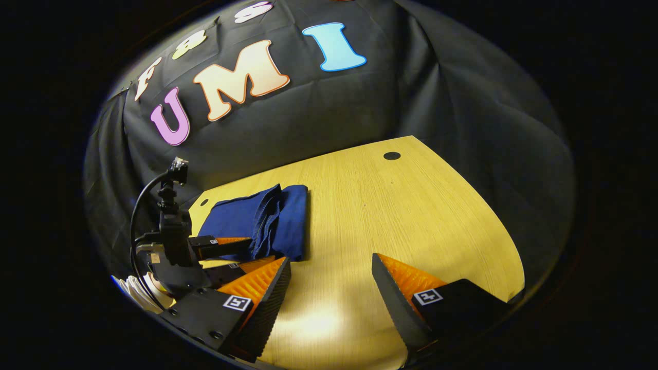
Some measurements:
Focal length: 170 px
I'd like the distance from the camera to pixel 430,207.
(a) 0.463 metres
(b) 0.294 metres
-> b
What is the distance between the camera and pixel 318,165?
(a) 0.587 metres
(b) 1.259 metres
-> a
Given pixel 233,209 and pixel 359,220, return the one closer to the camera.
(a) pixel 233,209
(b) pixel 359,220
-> b
